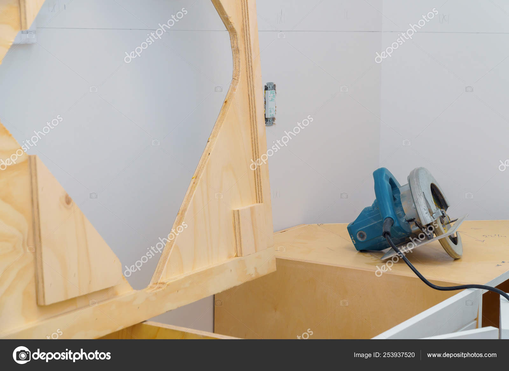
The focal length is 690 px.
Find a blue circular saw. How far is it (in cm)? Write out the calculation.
Position in the image: (407, 215)
Edge pixels: (360, 213), (465, 217)
Size in the image = √((465 - 360)² + (217 - 213)²) = 105 px
Actual size ≈ 24.9 cm
Distance = focal length × actual size / size in the image = 690 × 24.9 / 105 = 163.6 cm
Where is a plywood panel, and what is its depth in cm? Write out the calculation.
Position in the image: (322, 303)
Edge pixels: (216, 309), (452, 293)
Size in the image = √((452 - 216)² + (309 - 293)²) = 237 px
Actual size ≈ 58.0 cm
Distance = focal length × actual size / size in the image = 690 × 58.0 / 237 = 168.9 cm
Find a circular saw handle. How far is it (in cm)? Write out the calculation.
Position in the image: (388, 197)
Edge pixels: (379, 168), (399, 231)
Size in the image = √((399 - 379)² + (231 - 168)²) = 66 px
Actual size ≈ 16.0 cm
Distance = focal length × actual size / size in the image = 690 × 16.0 / 66 = 167.3 cm
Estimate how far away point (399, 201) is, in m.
1.65
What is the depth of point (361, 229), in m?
1.74
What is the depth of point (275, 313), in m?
1.77
